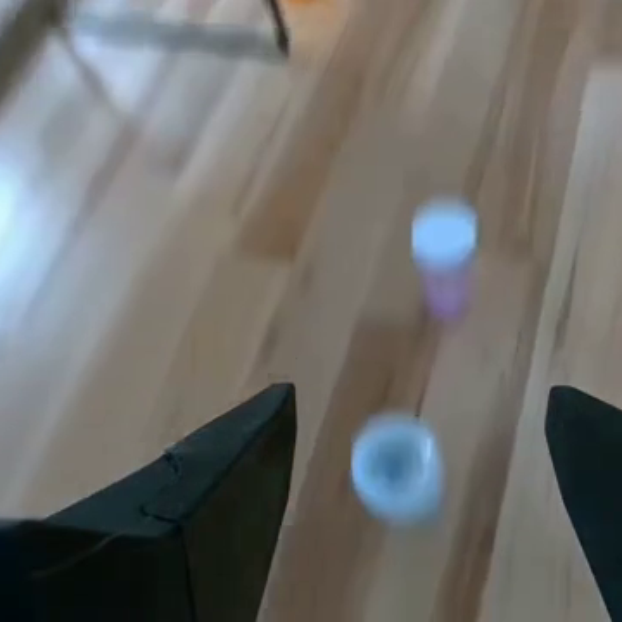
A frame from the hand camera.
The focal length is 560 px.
Ignoring sideways offset, the pink bottle near column 443, row 260 is ahead of the fingertips along the approach axis by 12.0 cm.
In the plane perpendicular to the gripper's axis, the tool must move to align with the pink bottle near column 443, row 260 by 1.3 cm to the right and 0.0 cm up.
In the tool frame, the whitish-blue bottle near column 396, row 467 is offset from the fingertips by 0.6 cm to the left, 5.9 cm down and 6.6 cm forward.
